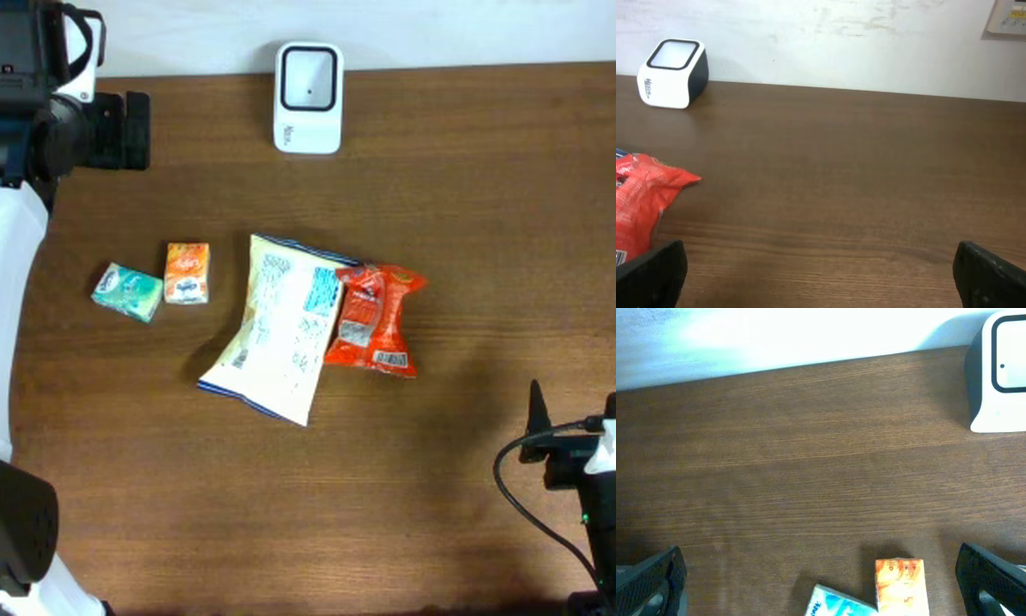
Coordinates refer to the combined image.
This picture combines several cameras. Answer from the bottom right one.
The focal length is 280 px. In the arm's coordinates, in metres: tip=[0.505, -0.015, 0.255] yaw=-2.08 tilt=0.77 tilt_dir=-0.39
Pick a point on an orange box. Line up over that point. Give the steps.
Orange box: at (899, 581)
Going straight down, the gripper lands at: (846, 554)
Gap right in the picture ≈ 0.059 m
Gap up in the picture ≈ -0.028 m
Picture right, in the arm's axes = (cos(yaw), sin(yaw)) = (cos(-2.08), sin(-2.08)) = (-0.487, -0.873)
Picture up, in the arm's axes = (-sin(yaw), cos(yaw)) = (0.873, -0.487)
Move = gap right · picture right + gap up · picture up = 0.059 · (-0.487, -0.873) + (-0.028) · (0.873, -0.487) = (-0.053, -0.038) m
Target = tip + move = (0.505, -0.015) + (-0.053, -0.038) = (0.452, -0.053) m
Length of the move = √((-0.053)² + (-0.038)²) = 0.065 m
Already lined up (within 0.02 m)? 0.065 ≥ 0.02, so no
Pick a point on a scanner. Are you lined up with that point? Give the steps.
Scanner: at (1018, 371)
Going straight down, the gripper lands at: (846, 554)
Gap right in the picture ≈ 0.200 m
Gap up in the picture ≈ 0.198 m
Picture right, in the arm's axes = (cos(yaw), sin(yaw)) = (cos(-2.08), sin(-2.08)) = (-0.487, -0.873)
Picture up, in the arm's axes = (-sin(yaw), cos(yaw)) = (0.873, -0.487)
Move = gap right · picture right + gap up · picture up = 0.200 · (-0.487, -0.873) + 0.198 · (0.873, -0.487) = (0.075, -0.271) m
Target = tip + move = (0.505, -0.015) + (0.075, -0.271) = (0.580, -0.286) m
Length of the move = √(0.075² + (-0.271)²) = 0.281 m
Lined up (within 0.02 m)? 0.281 ≥ 0.02, so no
